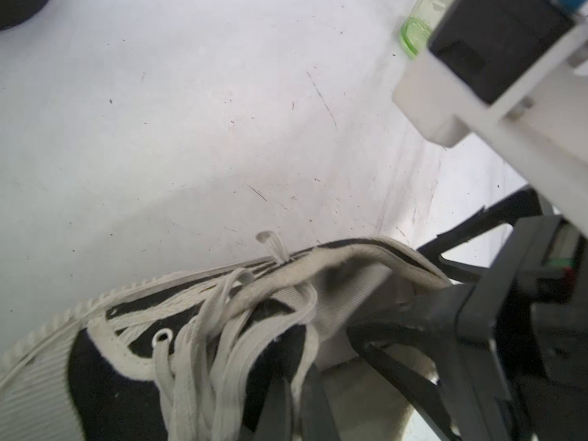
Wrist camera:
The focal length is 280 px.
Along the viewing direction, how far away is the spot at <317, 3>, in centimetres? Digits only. 28.1
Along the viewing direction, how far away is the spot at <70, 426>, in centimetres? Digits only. 11.7
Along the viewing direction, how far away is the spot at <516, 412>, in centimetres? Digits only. 7.6
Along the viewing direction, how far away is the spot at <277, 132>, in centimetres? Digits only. 22.5
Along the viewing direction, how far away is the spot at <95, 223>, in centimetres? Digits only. 16.2
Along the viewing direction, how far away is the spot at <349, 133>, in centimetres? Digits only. 25.2
